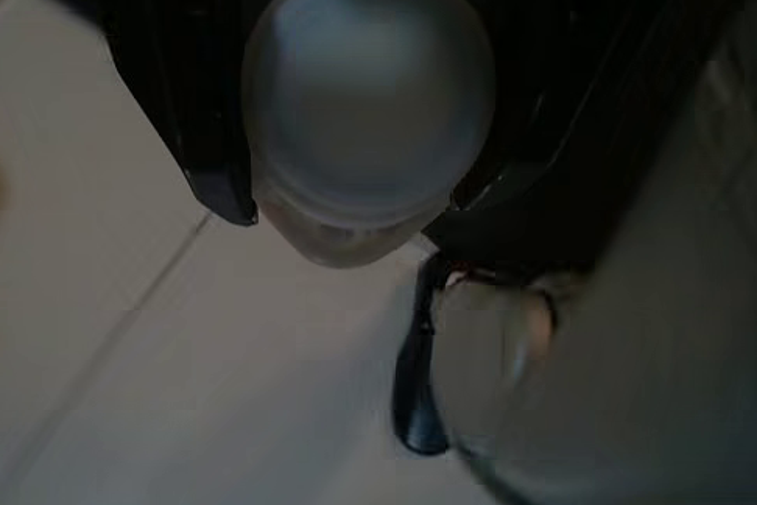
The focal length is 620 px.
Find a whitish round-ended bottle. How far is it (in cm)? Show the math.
Position in the image: (365, 84)
Endpoints: (243, 111), (492, 111)
Span in the image = 492 − 243 = 249 px
Physical span ≈ 3.4 cm
Depth = focal length × physical span / span in the image = 620 × 3.4 / 249 = 8.5 cm
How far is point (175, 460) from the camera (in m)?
0.580
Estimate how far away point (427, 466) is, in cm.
55.4
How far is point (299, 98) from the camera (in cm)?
8.2
